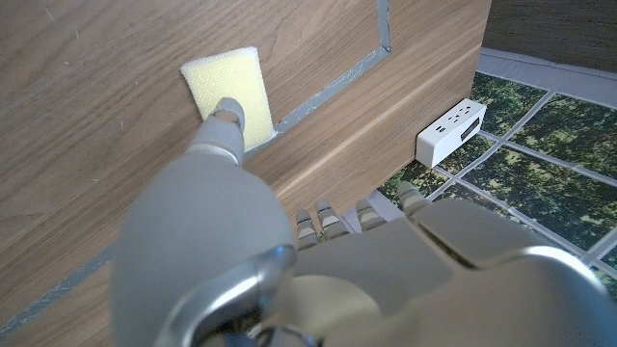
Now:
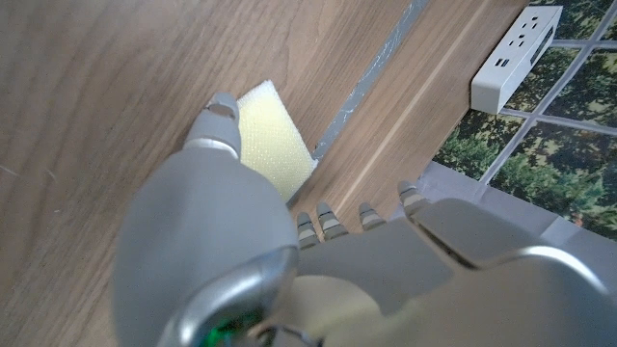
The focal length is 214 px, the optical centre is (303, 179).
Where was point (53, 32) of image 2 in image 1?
out of view
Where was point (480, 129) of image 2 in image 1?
[418, 177]
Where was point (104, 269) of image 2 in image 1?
[78, 131]
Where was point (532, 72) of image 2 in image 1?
[463, 148]
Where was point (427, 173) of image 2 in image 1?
[371, 198]
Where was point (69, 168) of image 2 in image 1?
[91, 36]
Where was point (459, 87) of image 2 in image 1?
[407, 135]
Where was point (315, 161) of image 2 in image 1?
[275, 132]
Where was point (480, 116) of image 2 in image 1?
[421, 167]
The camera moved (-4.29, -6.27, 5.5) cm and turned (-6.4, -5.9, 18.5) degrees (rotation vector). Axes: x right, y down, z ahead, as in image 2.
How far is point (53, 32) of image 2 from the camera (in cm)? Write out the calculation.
Same point in image 1: out of view, so can't triangulate
Depth ≈ 10.3 cm
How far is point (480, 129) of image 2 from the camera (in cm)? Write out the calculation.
Same point in image 1: (418, 177)
Lens distortion: small
Without the rotation = (418, 177) rotated by (6.4, 5.9, -18.5) degrees = (439, 109)
Disparity in x = 439 - 480 = -41 px
Pixels from centre = 439 - 303 = 136 px
Depth = (focal length · move right - pixels from centre · move ahead) / disparity = (214 · (-4.29) - 136 · 5.5) / (-41) = (-918.06 - 748) / (-41) = -1666.06 / (-41) = 40.6 cm
